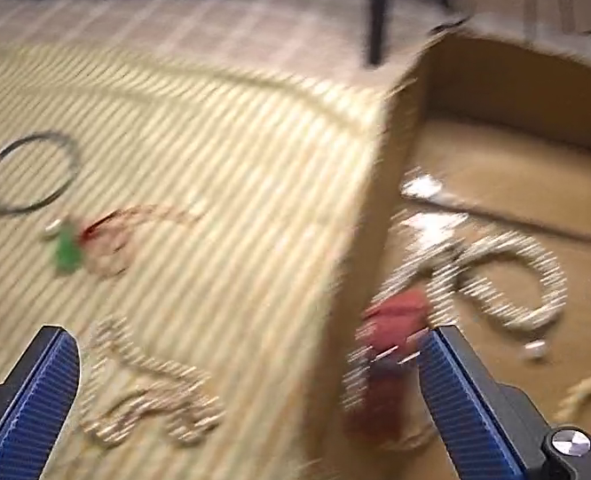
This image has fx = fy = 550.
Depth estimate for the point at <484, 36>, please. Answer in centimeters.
29.8 cm

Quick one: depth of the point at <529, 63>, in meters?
0.300 m

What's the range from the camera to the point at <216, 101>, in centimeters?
36.0 cm

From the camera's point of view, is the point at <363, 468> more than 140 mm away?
yes

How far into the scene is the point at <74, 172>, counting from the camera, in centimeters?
32.9 cm

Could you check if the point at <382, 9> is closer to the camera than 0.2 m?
no

